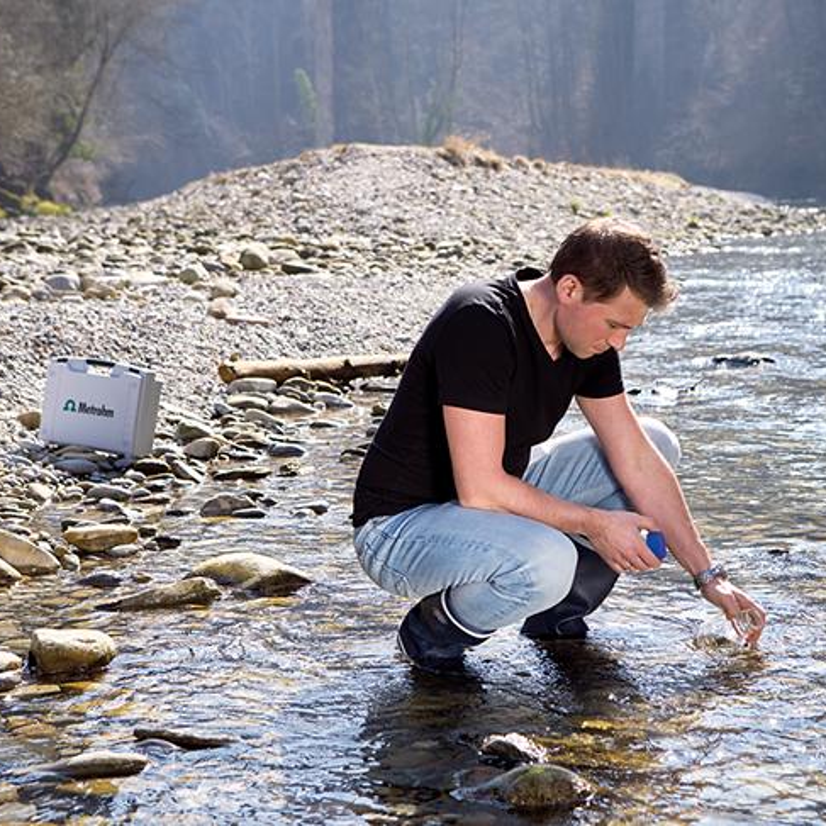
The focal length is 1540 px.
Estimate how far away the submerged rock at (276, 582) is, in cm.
481.6
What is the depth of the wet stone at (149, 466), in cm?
654.7
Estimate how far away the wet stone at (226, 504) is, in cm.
593.8
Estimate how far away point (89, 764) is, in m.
3.24
